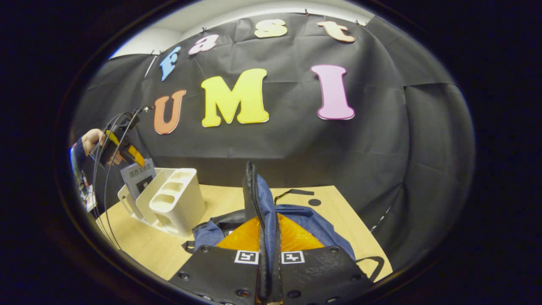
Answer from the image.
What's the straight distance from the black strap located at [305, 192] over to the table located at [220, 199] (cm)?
Straight line: 39.9cm.
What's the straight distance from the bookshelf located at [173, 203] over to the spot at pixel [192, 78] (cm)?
Straight line: 77.0cm.
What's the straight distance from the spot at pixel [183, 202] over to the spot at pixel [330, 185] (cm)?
Straight line: 64.2cm.
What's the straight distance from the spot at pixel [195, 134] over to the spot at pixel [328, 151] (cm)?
Straight line: 66.5cm.
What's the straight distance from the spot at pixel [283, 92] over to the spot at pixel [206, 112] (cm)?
Straight line: 38.9cm.
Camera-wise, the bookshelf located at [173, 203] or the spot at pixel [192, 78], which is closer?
The bookshelf located at [173, 203] is in front.
